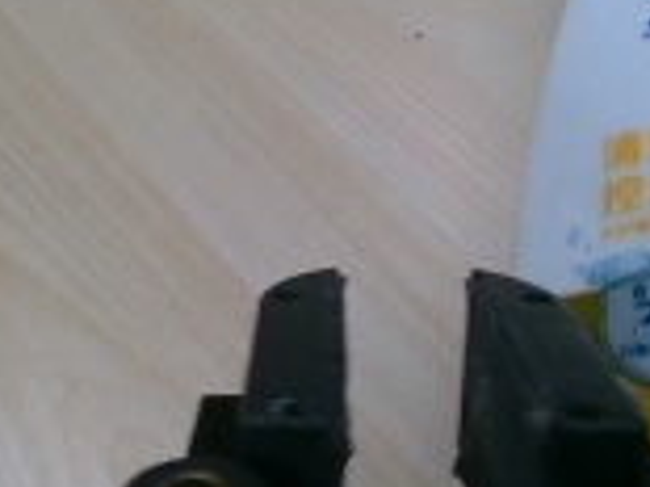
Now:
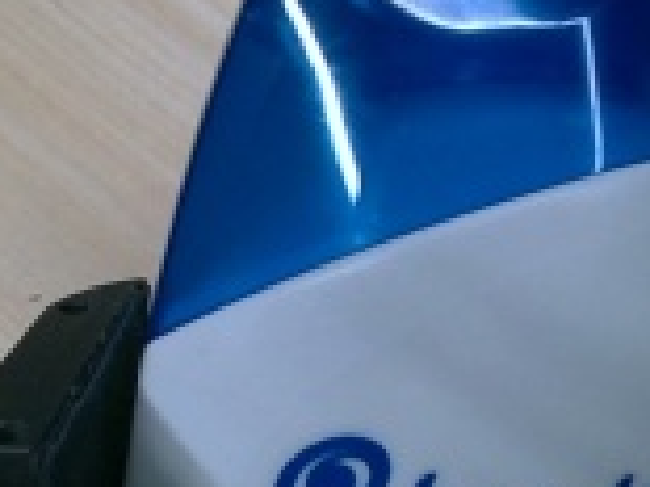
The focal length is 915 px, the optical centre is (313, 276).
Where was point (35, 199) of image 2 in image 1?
out of view
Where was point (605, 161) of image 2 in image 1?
moved
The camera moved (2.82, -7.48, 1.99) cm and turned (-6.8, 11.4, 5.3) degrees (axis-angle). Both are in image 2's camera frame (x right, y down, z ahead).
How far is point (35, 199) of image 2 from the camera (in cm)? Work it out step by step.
In image 1: out of view, so can't triangulate
Depth ≈ 16.6 cm
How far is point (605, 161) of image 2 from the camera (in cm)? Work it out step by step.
In image 1: it moved, so can't triangulate
Depth ≈ 7.4 cm
